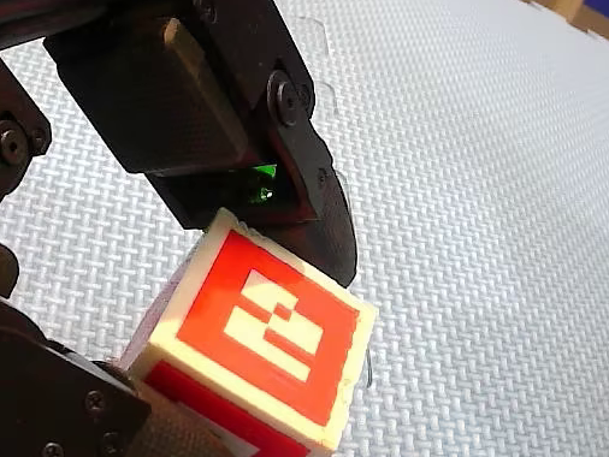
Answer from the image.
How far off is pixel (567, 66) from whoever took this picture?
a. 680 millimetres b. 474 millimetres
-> b
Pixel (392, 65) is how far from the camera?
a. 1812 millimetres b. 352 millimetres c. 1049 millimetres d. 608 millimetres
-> b
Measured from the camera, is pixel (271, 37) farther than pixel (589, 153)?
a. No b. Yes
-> a
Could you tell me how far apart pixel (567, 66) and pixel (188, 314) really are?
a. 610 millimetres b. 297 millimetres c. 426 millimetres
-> c
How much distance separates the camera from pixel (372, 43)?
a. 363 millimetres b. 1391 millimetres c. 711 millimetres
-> a
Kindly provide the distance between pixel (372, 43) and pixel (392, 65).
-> 18 millimetres.
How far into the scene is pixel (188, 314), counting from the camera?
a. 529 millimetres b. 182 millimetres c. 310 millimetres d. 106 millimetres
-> d
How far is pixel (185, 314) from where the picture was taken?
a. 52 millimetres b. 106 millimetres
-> b
